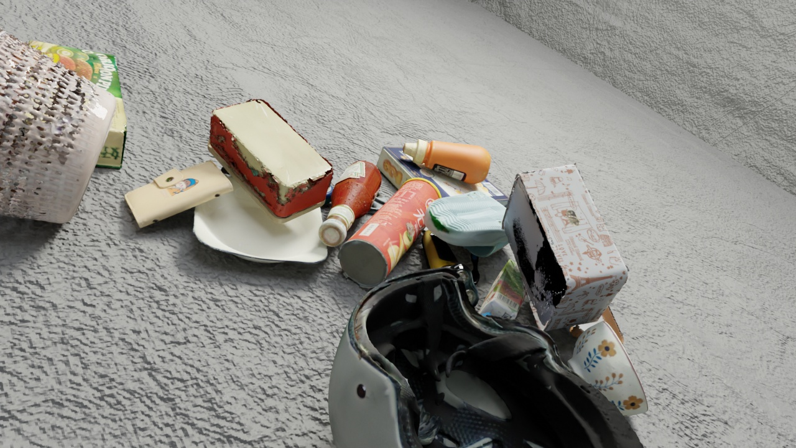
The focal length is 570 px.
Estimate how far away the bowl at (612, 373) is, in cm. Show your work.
Edge pixels: (583, 331), (643, 413)
Physical size across the view ≈ 12.2 cm
Apparent size = √((643 - 583)² + (413 - 331)²) = 102 px
Depth = focal length · physical size / apparent size = 570 · 12.2 / 102 = 68.2 cm
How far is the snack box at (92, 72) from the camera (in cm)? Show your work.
Edge pixels: (49, 42), (119, 169)
Physical size across the view ≈ 19.7 cm
Apparent size = √((119 - 49)² + (169 - 42)²) = 145 px
Depth = focal length · physical size / apparent size = 570 · 19.7 / 145 = 77.4 cm
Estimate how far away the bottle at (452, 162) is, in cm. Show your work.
Edge pixels: (402, 149), (489, 167)
Physical size across the view ≈ 15.3 cm
Apparent size = √((489 - 402)² + (167 - 149)²) = 89 px
Depth = focal length · physical size / apparent size = 570 · 15.3 / 89 = 98.0 cm
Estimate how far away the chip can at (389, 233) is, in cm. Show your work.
Edge pixels: (348, 277), (437, 188)
Physical size across the view ≈ 17.5 cm
Apparent size = √((437 - 348)² + (277 - 188)²) = 126 px
Depth = focal length · physical size / apparent size = 570 · 17.5 / 126 = 79.2 cm
